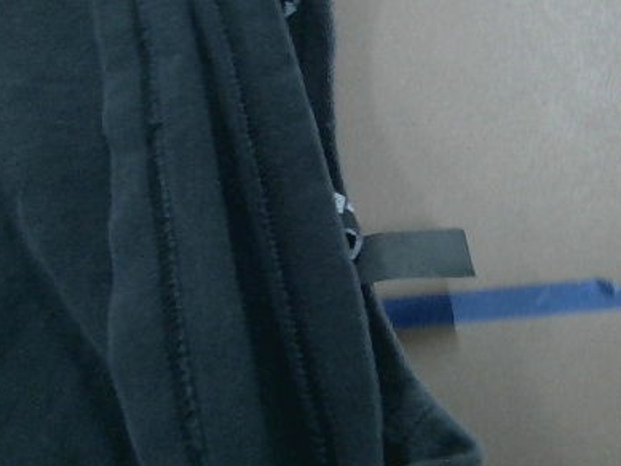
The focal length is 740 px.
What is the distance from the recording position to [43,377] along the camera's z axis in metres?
0.23

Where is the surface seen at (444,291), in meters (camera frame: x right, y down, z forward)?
(0.041, 0.018, 0.226)

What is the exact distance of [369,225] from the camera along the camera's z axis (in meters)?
0.24

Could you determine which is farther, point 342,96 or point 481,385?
point 342,96

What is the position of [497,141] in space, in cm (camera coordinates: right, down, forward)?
(6.2, -3.0, 24.1)

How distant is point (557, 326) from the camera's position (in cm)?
21.6

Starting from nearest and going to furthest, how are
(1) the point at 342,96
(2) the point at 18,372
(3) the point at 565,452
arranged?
(3) the point at 565,452
(2) the point at 18,372
(1) the point at 342,96

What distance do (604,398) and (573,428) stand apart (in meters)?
0.01

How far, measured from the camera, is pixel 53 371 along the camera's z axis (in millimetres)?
227

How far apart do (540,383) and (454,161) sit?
7.6 cm

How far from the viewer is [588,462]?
203 millimetres

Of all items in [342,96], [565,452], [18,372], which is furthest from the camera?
[342,96]

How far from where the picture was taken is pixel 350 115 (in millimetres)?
253

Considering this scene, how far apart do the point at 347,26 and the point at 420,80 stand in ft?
0.12

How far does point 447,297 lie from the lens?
22.5 cm

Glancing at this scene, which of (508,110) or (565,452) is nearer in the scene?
(565,452)

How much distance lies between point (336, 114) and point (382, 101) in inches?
0.65

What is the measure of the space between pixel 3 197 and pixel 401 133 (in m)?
0.13

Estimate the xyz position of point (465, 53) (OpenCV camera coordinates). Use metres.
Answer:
(0.054, -0.062, 0.253)

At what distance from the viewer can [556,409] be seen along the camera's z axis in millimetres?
209

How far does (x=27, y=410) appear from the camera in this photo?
0.741 feet

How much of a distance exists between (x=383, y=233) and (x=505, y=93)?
0.06 meters
